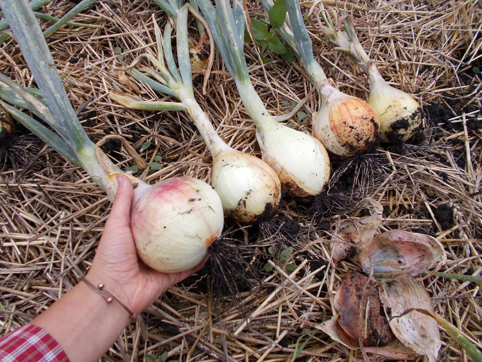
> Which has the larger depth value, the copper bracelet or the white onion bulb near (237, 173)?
The white onion bulb.
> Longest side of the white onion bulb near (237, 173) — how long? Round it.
~15 centimeters.
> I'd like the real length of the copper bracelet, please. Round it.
~6 centimeters.
